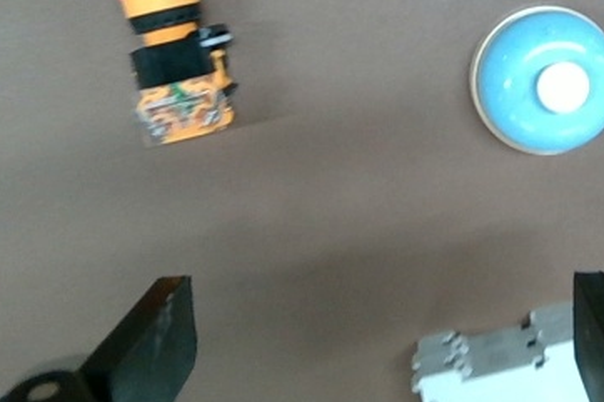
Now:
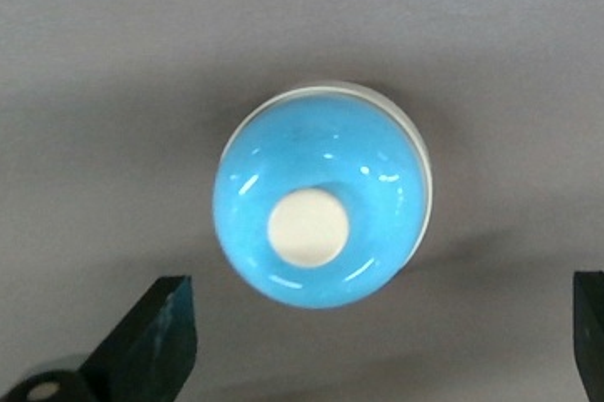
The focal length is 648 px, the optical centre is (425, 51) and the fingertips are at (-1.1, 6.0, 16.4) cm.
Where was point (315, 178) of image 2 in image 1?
[561, 57]
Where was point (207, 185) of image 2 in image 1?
[463, 83]
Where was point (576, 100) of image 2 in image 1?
out of view
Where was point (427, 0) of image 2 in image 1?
out of view
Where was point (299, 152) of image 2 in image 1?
[548, 42]
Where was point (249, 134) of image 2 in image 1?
[507, 37]
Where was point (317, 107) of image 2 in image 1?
[549, 16]
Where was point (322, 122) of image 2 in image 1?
[557, 23]
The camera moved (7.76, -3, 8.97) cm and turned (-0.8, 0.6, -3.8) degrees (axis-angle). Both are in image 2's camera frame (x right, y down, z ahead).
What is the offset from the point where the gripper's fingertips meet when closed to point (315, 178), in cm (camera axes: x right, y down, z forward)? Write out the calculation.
Match in image 1: (561, 57)
Lens distortion: small
With the camera's turn undone = (561, 57) rotated by (0.8, -0.6, 3.8) degrees = (554, 57)
Parallax in x = 554 - 315 = 239 px
Pixels from centre = 554 - 425 = 129 px
Depth = (focal length * move right - pixels from centre * move ahead) / parallax = (648 * 7.76 - 129 * 8.97) / 239 = (5028.48 - 1157.13) / 239 = 3871.35 / 239 = 16.2 cm
Right of the camera = (x - centre x) * depth / focal length = (315 - 425) * 16.2 / 648 = -2.8 cm
Down from the camera = (y - centre y) * depth / focal length = (178 - 51) * 16.2 / 648 = 3.2 cm
From the fingertips = (right, down, depth) - fingertips = (-2.8, 3.2, 16.2) - (-1.1, 6.0, 16.4) = (-1.7, -2.8, -0.2) cm
Is that point where the fingertips would close? no
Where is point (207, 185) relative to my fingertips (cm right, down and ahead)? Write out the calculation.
Match in image 1: (463, 83)
Lens distortion: small
With the camera's turn undone = (463, 83) rotated by (0.8, -0.6, 3.8) degrees = (454, 76)
Parallax in x = 454 - 207 = 247 px
Pixels from centre = 454 - 425 = 29 px
Depth = (focal length * move right - pixels from centre * move ahead) / parallax = (648 * 7.76 - 29 * 8.97) / 247 = (5028.48 - 260.13) / 247 = 4768.35 / 247 = 19.3 cm
Right of the camera = (x - centre x) * depth / focal length = (207 - 425) * 19.3 / 648 = -6.5 cm
Down from the camera = (y - centre y) * depth / focal length = (185 - 51) * 19.3 / 648 = 4.0 cm
From the fingertips = (right, down, depth) - fingertips = (-6.5, 4.0, 19.3) - (-1.1, 6.0, 16.4) = (-5.4, -2.0, 2.9) cm
Is that point where the fingertips would close? no
